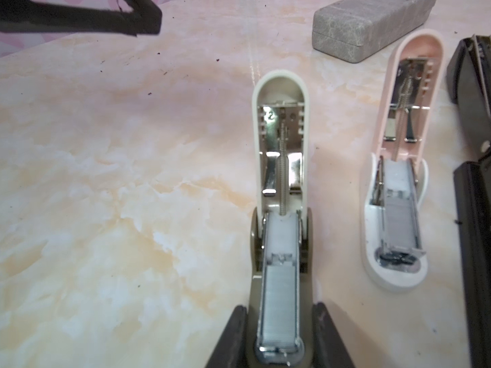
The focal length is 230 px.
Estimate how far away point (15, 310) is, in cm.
10.8
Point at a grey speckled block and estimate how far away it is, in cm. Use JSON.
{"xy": [365, 21], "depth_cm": 21.6}
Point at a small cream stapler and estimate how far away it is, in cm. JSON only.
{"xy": [395, 259], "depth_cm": 10.2}
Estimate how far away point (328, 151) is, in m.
0.16
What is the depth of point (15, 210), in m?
0.14
